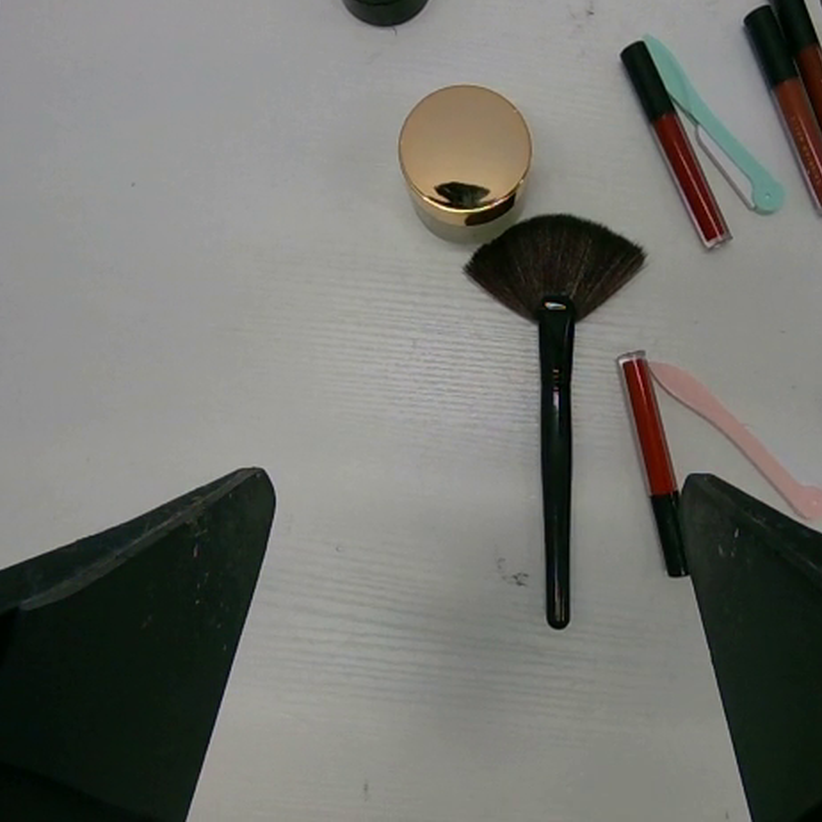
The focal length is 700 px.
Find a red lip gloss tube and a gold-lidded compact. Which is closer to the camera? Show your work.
Red lip gloss tube: pixel (648, 88), depth ≈ 32.2 cm
Gold-lidded compact: pixel (463, 141), depth ≈ 28.4 cm
Compare the depths: 28.4 < 32.2
Closer: gold-lidded compact
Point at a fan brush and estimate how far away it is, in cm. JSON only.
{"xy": [554, 269], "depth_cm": 31.7}
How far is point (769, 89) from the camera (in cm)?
33.3
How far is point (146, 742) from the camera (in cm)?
9.8
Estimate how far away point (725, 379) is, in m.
0.324
